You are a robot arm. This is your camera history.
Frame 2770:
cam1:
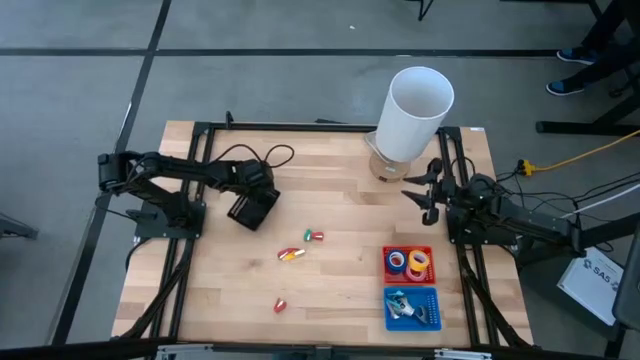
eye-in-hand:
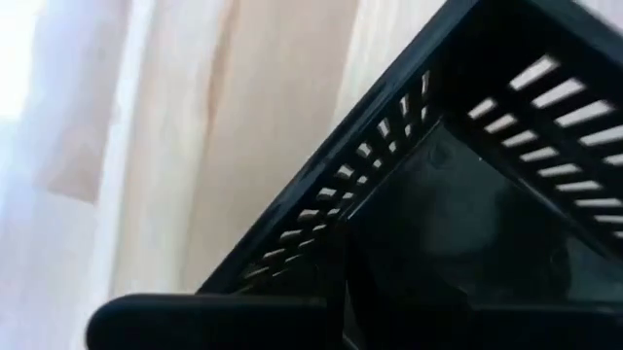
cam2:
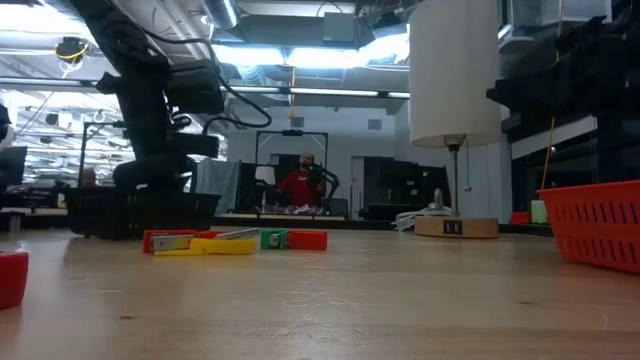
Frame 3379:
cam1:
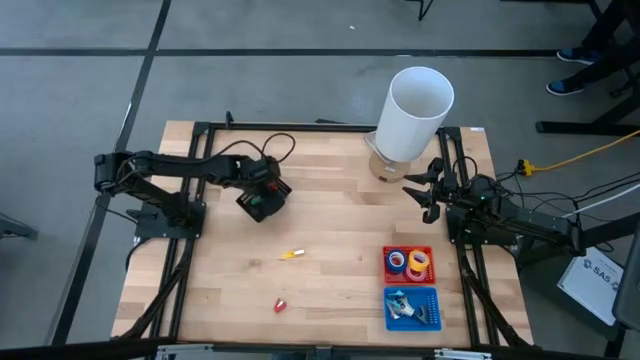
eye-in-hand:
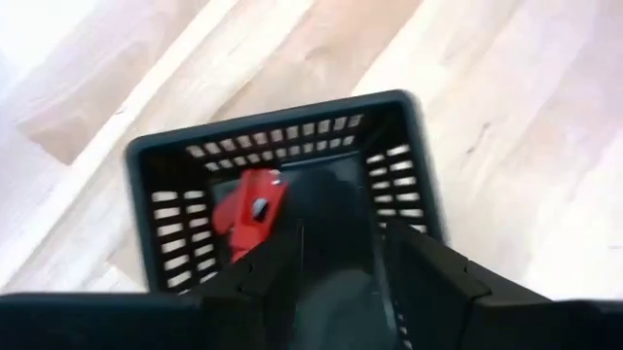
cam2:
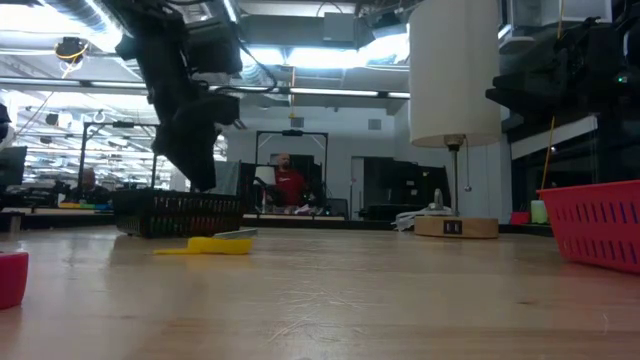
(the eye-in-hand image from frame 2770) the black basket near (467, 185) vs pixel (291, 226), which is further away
black basket near (467, 185)
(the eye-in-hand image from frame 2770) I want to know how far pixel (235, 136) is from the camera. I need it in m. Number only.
0.121
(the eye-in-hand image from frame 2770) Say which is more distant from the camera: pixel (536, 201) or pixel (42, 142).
pixel (42, 142)
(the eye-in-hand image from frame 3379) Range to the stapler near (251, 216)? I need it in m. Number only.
0.148
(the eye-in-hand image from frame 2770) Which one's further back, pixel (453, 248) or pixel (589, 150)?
pixel (453, 248)
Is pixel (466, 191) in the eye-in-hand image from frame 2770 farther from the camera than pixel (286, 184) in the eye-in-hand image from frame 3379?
no
